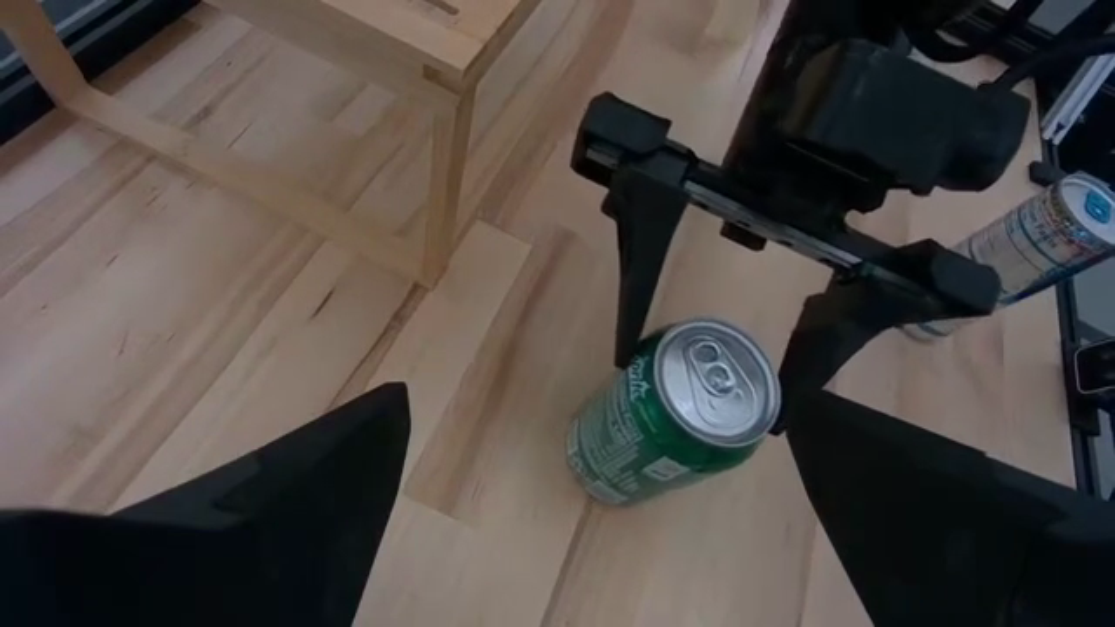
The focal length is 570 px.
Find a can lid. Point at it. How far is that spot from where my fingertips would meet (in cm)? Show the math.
Where the fingertips would meet: at (613, 418), depth ≈ 11.0 cm
Can lid: at (715, 373), depth ≈ 22.2 cm
Ahead = object depth - fingertip depth = 22.2 - 11.0 = 11.2 cm
Right of the fingertips ≈ 5.0 cm
Down from the fingertips ≈ 0.2 cm
Distance = √(ahead² + right² + down²) = √(11.2² + 5.0² + 0.2²) = 12.3 cm
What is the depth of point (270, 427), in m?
0.288
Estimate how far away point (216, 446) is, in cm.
27.7
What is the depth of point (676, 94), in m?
0.484
